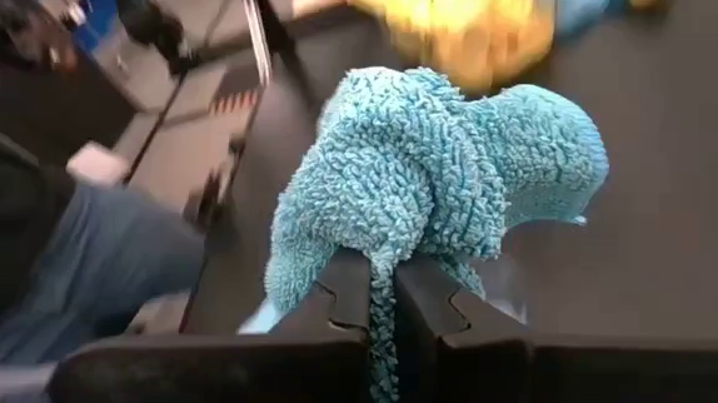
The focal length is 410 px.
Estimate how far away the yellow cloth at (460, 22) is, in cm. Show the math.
Physical size ≈ 19.9 cm
Edges: (385, 22), (553, 22)
Size in pixels = 553 − 385 = 168 px
Distance = focal length × physical size / size in pixels = 410 × 19.9 / 168 = 48.6 cm
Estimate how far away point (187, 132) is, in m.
2.418
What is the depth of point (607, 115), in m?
0.418
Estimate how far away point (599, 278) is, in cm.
32.7
